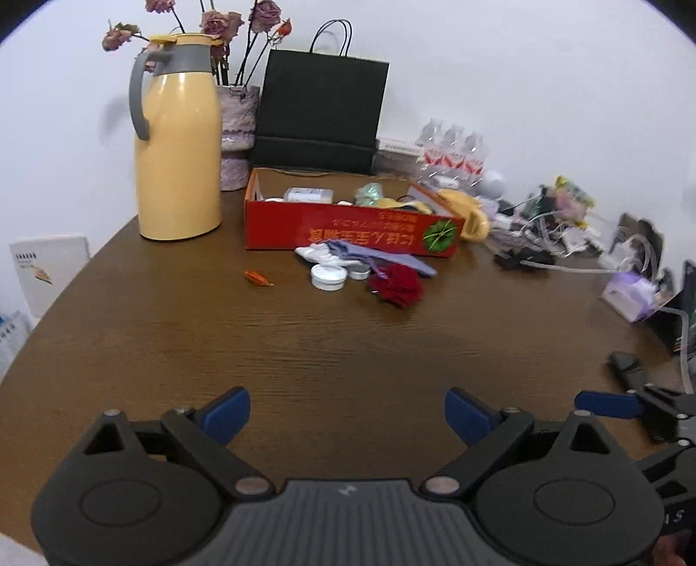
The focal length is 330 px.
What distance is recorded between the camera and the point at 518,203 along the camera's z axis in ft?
2.781

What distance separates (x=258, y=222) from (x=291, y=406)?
0.262 metres

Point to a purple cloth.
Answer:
[383, 258]

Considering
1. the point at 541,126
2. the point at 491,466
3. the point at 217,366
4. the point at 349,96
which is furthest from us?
the point at 541,126

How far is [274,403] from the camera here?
0.235m

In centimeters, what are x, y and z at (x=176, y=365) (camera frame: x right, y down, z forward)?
(-14.6, 4.3, 24.5)

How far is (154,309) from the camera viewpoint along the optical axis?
0.970 feet

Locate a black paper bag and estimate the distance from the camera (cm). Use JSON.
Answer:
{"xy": [320, 111], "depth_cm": 56.7}

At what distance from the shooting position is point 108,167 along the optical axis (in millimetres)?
624

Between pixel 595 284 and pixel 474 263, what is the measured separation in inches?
14.29

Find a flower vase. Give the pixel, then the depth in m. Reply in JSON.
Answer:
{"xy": [235, 135], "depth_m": 0.563}

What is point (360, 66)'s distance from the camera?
513mm

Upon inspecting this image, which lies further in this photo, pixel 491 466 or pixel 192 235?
pixel 192 235

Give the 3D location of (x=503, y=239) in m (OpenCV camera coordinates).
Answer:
(0.350, -0.169, 0.656)

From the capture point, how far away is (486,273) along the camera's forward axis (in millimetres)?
490

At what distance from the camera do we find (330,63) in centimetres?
50.7

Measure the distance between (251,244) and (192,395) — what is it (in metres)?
0.249

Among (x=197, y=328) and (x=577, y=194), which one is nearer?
(x=197, y=328)

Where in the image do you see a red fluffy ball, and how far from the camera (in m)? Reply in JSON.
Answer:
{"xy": [397, 288], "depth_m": 0.355}

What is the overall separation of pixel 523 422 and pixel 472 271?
1.441 feet

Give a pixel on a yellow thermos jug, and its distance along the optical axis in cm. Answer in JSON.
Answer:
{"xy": [176, 139], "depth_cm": 33.7}

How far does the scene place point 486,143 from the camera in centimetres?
73.1

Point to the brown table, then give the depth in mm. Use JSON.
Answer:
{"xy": [305, 348], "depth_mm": 288}
